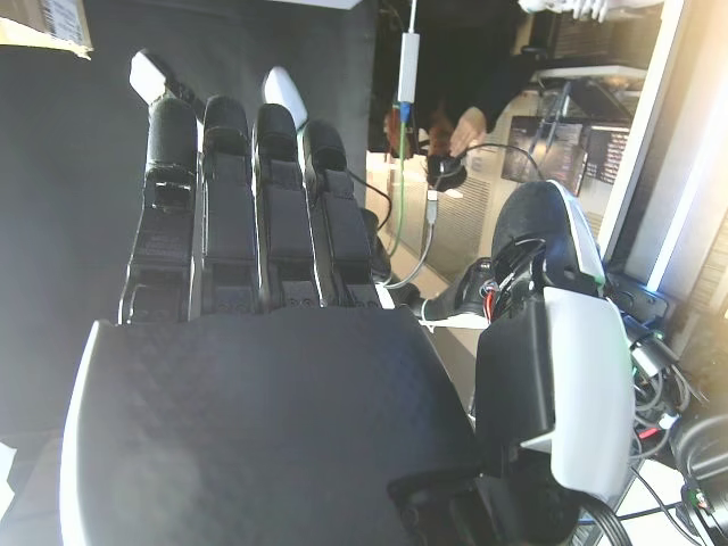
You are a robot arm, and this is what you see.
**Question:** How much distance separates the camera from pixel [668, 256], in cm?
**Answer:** 37.2 cm from the camera.

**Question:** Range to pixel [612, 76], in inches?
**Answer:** Looks like 49.0 in.

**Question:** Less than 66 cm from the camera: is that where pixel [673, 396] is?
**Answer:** Yes.

